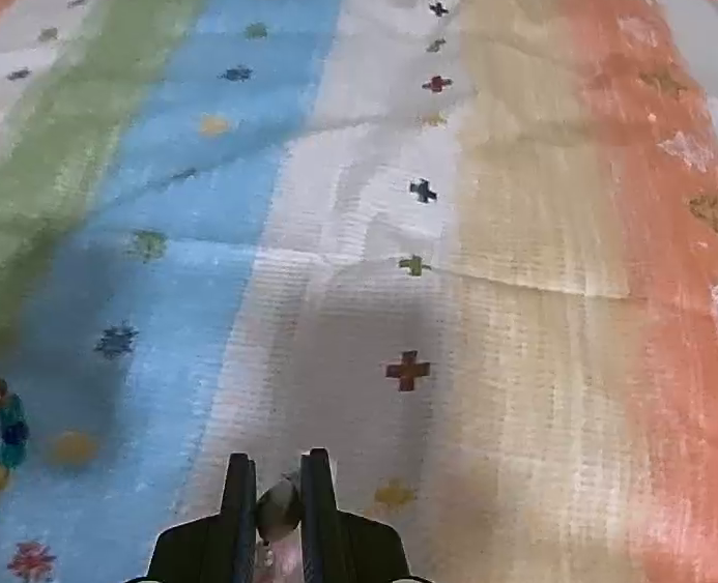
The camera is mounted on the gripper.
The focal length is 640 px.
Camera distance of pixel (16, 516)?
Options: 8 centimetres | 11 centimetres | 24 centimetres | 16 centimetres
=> 24 centimetres
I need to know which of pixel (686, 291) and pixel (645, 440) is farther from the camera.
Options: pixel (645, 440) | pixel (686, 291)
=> pixel (686, 291)
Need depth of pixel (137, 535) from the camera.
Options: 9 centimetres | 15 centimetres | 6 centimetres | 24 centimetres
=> 24 centimetres
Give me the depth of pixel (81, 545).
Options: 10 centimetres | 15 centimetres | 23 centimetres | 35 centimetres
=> 23 centimetres
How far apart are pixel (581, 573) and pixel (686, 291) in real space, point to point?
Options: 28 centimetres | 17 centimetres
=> 17 centimetres
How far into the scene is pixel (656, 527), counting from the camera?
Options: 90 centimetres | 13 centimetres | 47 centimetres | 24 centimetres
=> 24 centimetres
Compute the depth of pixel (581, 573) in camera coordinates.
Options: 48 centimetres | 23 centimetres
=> 23 centimetres
